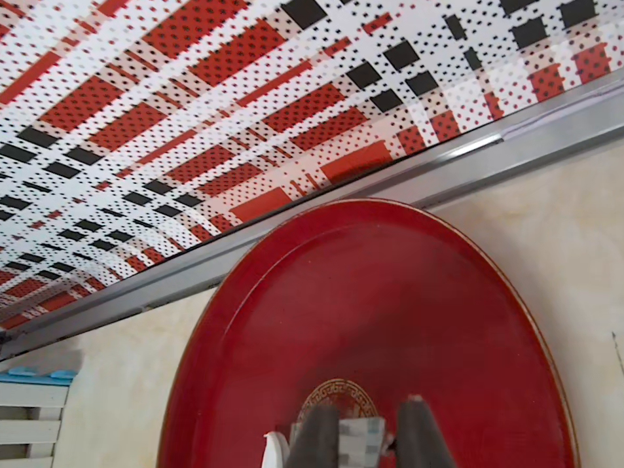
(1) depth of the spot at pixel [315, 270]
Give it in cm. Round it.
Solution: 36 centimeters
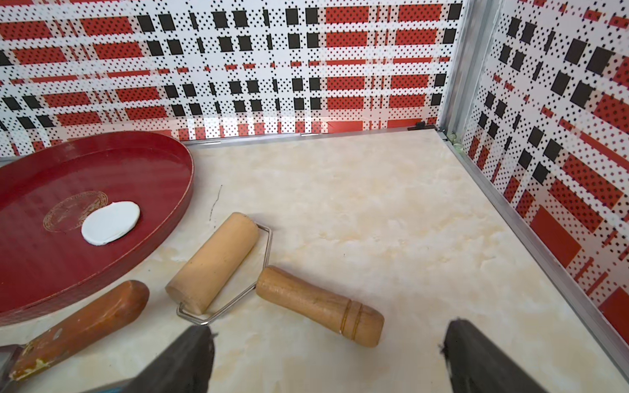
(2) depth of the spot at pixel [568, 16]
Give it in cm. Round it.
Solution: 29 centimeters
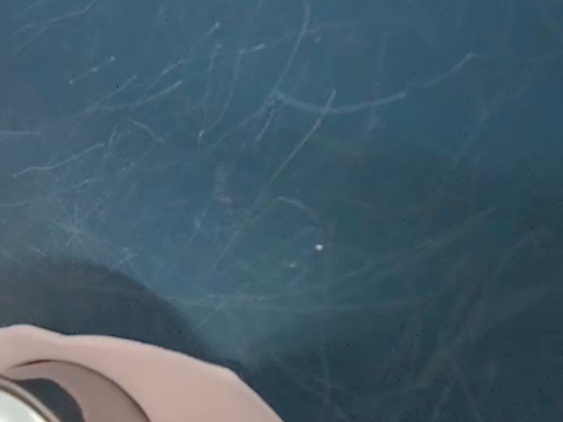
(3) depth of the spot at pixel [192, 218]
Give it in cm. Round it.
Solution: 13 centimeters
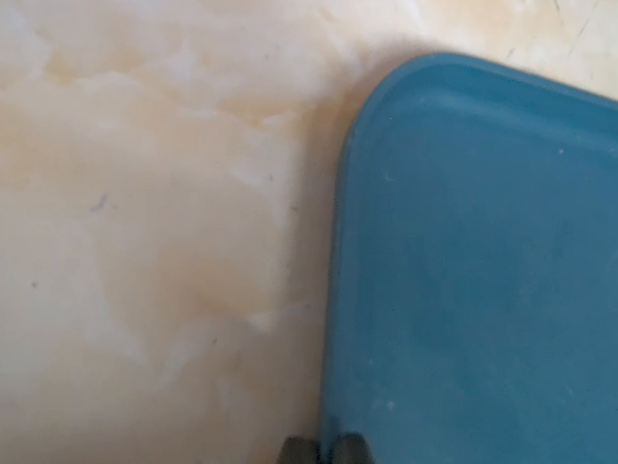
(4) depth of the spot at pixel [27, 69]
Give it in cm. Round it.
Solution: 9 centimeters
